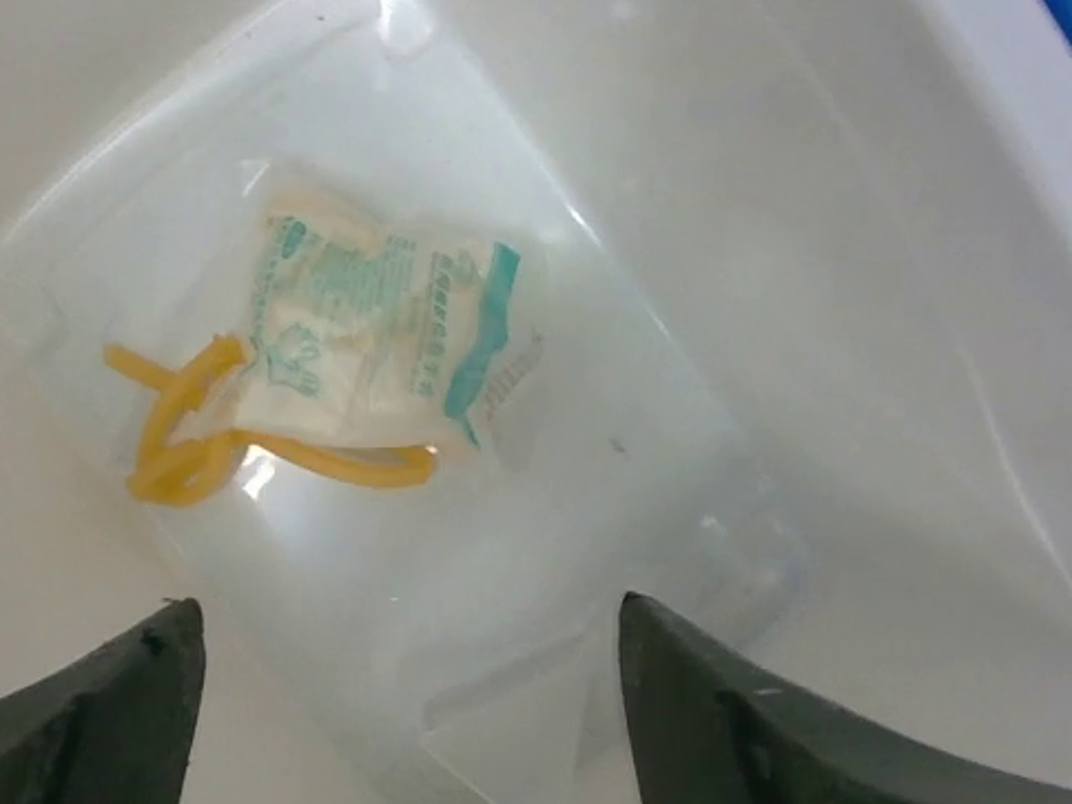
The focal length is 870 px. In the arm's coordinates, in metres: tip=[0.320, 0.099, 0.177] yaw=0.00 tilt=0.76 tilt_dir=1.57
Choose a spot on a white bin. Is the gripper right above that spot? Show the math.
White bin: pixel (847, 182)
Spot straight below the gripper: (413, 518)
Error right in the image ≈ 0.084 m
Error up in the image ≈ 0.080 m
Image right, in the arm's axes = (cos(yaw), sin(yaw)) = (cos(0.00), sin(0.00)) = (1.000, 0.000)
Image up, in the arm's axes = (-sin(yaw), cos(yaw)) = (0.000, 1.000)
Move = error right × image right + error up × image up = 0.084 × (1.000, 0.000) + 0.080 × (0.000, 1.000) = (0.084, 0.080) m
New position = tip + move = (0.320, 0.099) + (0.084, 0.080) = (0.404, 0.179) m
Length of the move = √(0.084² + 0.080²) = 0.116 m
Lined up (within 0.02 m)? 0.116 ≥ 0.02, so no
